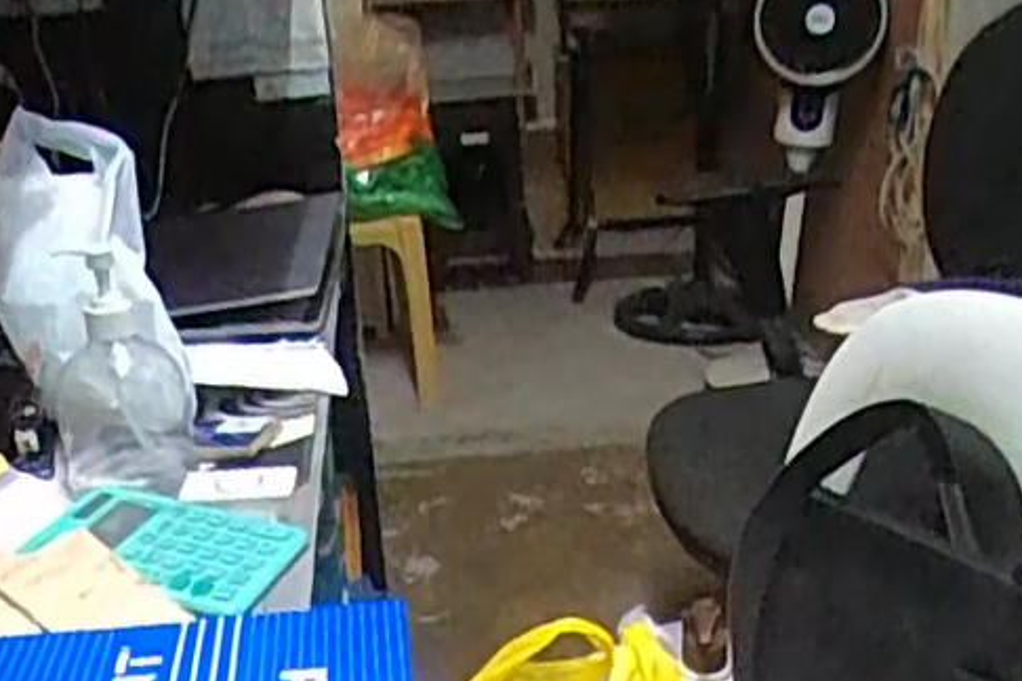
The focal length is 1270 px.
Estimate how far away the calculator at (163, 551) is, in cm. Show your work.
Opposite edges: (45, 526), (284, 575)
True size ~ 14.5 cm
Apparent size = sqrt((284 - 45)**2 + (575 - 526)**2) = 244 px
Distance = focal length * true size / apparent size = 1270 * 14.5 / 244 = 75.5 cm
